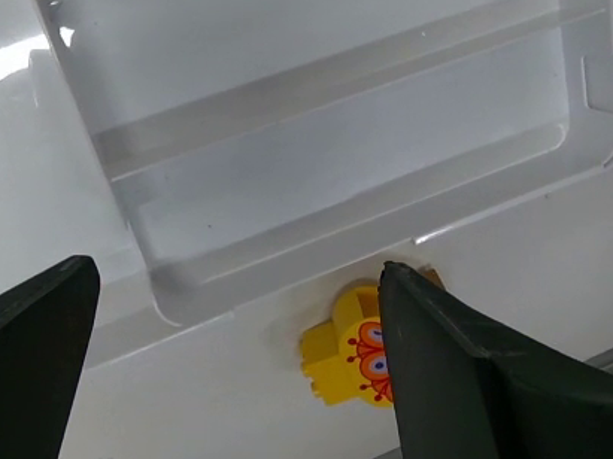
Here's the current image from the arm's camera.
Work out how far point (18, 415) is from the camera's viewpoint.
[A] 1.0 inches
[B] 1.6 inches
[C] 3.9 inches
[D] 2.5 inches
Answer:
C
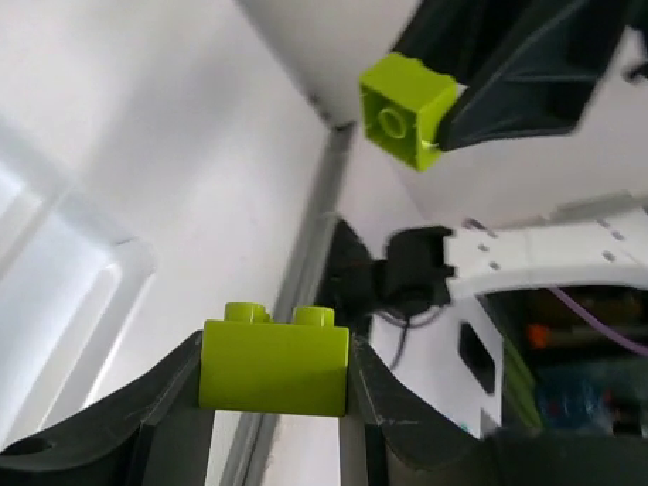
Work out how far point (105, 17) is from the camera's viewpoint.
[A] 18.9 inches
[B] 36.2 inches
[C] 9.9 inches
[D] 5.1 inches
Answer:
A
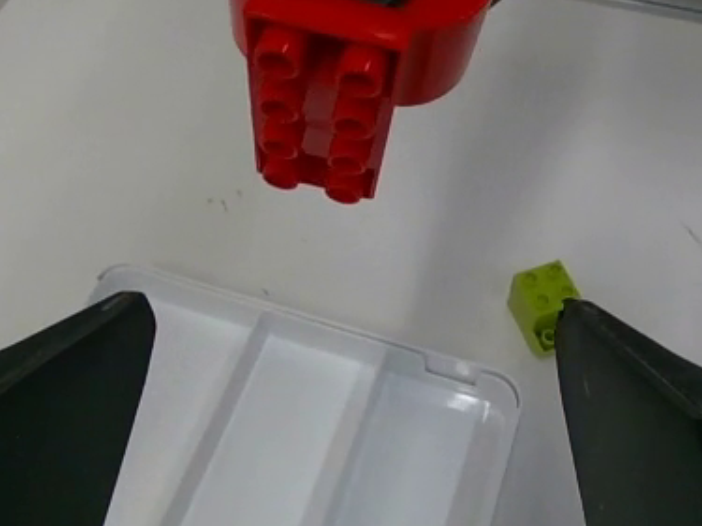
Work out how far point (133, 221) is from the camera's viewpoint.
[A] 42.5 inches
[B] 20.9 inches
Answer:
B
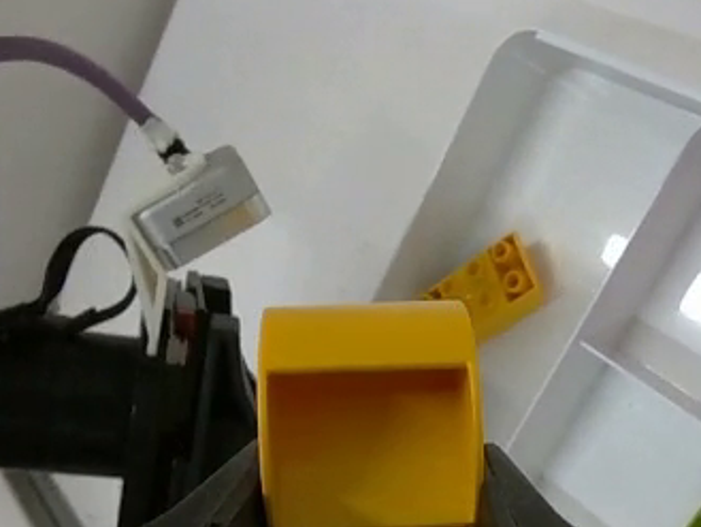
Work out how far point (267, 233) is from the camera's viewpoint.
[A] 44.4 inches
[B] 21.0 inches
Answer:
B
